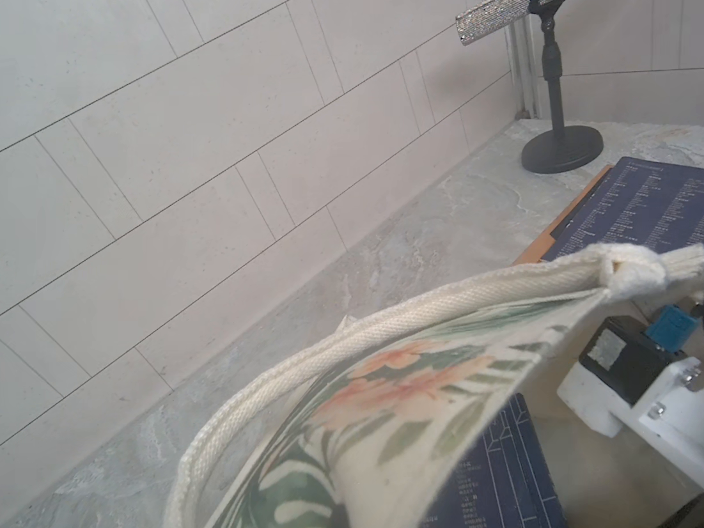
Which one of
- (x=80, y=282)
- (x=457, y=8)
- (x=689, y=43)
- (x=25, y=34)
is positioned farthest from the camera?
(x=457, y=8)

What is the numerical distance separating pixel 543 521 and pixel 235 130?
0.514 metres

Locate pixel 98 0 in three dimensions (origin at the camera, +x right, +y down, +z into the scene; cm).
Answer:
(-26.2, -25.6, 45.8)

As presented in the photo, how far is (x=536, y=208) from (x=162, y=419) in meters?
0.551

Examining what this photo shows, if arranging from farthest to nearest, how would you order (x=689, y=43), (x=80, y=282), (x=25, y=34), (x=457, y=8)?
1. (x=457, y=8)
2. (x=689, y=43)
3. (x=80, y=282)
4. (x=25, y=34)

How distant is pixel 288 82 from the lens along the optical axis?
582 mm

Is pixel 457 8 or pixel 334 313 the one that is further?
pixel 457 8

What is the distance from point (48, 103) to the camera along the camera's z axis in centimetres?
45.9

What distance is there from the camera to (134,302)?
55.6cm

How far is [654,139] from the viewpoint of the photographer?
592mm

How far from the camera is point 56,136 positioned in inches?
18.53

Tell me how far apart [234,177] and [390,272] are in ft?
0.795

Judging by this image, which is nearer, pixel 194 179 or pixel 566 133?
pixel 194 179

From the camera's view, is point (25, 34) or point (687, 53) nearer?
point (25, 34)

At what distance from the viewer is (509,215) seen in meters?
0.582

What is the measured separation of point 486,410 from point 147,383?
602 mm

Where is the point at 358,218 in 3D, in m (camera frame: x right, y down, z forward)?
(0.011, -0.067, 0.698)

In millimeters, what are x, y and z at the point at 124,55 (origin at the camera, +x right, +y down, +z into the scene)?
(-249, -213, 482)

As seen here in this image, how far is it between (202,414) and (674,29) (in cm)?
80.0

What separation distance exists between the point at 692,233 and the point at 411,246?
0.331m

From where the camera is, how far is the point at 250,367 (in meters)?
0.552

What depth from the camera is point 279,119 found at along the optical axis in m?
0.589

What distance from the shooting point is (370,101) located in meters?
0.653
